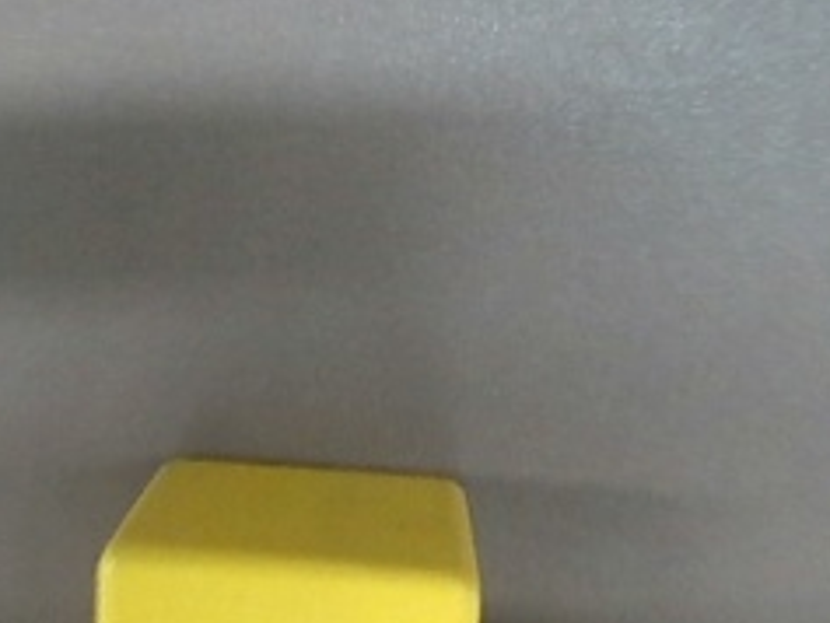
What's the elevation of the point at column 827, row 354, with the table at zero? 0.0 centimeters
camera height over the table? 20.9 centimeters
